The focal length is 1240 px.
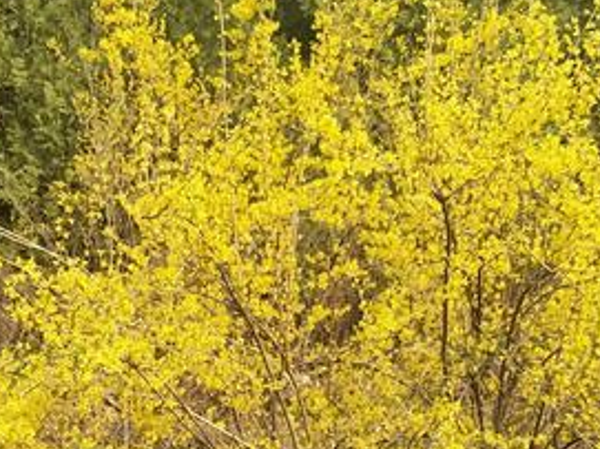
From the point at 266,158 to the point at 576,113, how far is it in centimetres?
119

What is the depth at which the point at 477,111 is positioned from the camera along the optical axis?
4464mm

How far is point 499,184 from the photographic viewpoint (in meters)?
4.43

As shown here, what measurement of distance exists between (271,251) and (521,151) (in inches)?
42.9

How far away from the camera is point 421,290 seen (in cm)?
478

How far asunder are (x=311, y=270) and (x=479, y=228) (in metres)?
1.05

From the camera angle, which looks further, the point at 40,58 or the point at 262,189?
the point at 40,58

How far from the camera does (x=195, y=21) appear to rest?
10.0 meters

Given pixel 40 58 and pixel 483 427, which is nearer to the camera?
pixel 483 427

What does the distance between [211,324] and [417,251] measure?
2.75ft

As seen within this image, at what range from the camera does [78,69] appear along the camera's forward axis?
9.73 m

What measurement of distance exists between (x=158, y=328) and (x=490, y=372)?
4.12 feet

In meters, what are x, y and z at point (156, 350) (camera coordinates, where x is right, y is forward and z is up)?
(-0.60, 5.11, -0.52)

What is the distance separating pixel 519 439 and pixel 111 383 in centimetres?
164

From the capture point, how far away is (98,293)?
475 centimetres

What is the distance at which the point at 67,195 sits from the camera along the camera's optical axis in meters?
6.46

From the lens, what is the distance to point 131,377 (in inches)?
187

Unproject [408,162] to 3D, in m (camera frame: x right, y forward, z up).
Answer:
(0.37, 4.34, 0.21)

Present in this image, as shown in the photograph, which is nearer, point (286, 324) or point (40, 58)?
point (286, 324)

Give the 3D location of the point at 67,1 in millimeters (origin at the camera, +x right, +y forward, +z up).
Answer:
(-1940, 10200, 1863)

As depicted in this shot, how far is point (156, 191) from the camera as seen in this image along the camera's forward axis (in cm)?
591
